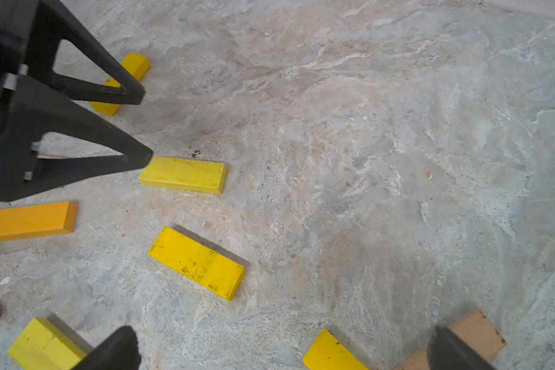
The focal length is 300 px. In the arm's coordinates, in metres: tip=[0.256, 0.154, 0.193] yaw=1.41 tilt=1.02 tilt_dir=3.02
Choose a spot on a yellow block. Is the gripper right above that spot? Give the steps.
Yellow block: at (216, 272)
Going straight down, the gripper lands at: (290, 357)
Offset right in the picture ≈ -0.069 m
Offset up in the picture ≈ 0.063 m
Picture right, in the arm's axes = (cos(yaw), sin(yaw)) = (cos(1.41), sin(1.41)) = (0.160, 0.987)
Picture up, in the arm's axes = (-sin(yaw), cos(yaw)) = (-0.987, 0.160)
Move = offset right * picture right + offset up * picture up = -0.069 * (0.160, 0.987) + 0.063 * (-0.987, 0.160) = (-0.073, -0.058) m
New position = tip + move = (0.256, 0.154) + (-0.073, -0.058) = (0.183, 0.096) m
Length of the move = sqrt((-0.073)^2 + (-0.058)^2) = 0.093 m
Lined up (within 0.02 m)? 0.093 >= 0.02, so no
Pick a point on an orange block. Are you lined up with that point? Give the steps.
Orange block: at (51, 218)
Going straight down, the gripper lands at: (290, 357)
Offset right in the picture ≈ -0.249 m
Offset up in the picture ≈ 0.114 m
Picture right, in the arm's axes = (cos(yaw), sin(yaw)) = (cos(1.41), sin(1.41)) = (0.160, 0.987)
Picture up, in the arm's axes = (-sin(yaw), cos(yaw)) = (-0.987, 0.160)
Move = offset right * picture right + offset up * picture up = -0.249 * (0.160, 0.987) + 0.114 * (-0.987, 0.160) = (-0.152, -0.228) m
New position = tip + move = (0.256, 0.154) + (-0.152, -0.228) = (0.104, -0.074) m
Length of the move = sqrt((-0.152)^2 + (-0.228)^2) = 0.274 m
Lined up (within 0.02 m)? 0.274 >= 0.02, so no
